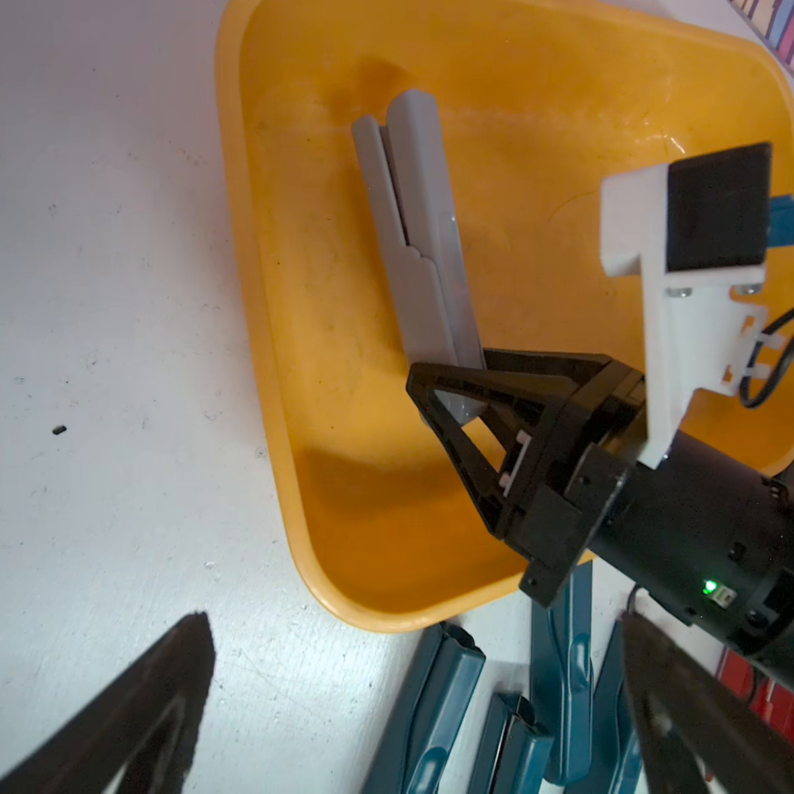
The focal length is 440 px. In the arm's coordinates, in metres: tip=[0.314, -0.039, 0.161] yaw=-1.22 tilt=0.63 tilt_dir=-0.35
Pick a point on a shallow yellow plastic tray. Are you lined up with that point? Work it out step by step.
Shallow yellow plastic tray: at (577, 89)
Where the gripper would land, going straight down: (320, 535)
Offset right in the image: about 0.166 m
Offset up in the image: about 0.219 m
Image right, in the arm's axes = (cos(yaw), sin(yaw)) = (cos(-1.22), sin(-1.22)) = (0.344, -0.939)
Image up, in the arm's axes = (-sin(yaw), cos(yaw)) = (0.939, 0.344)
Move = offset right * image right + offset up * image up = 0.166 * (0.344, -0.939) + 0.219 * (0.939, 0.344) = (0.263, -0.081) m
Target = tip + move = (0.314, -0.039) + (0.263, -0.081) = (0.577, -0.120) m
Distance to move = sqrt(0.263^2 + (-0.081)^2) = 0.275 m
Lined up (within 0.02 m)? 0.275 >= 0.02, so no
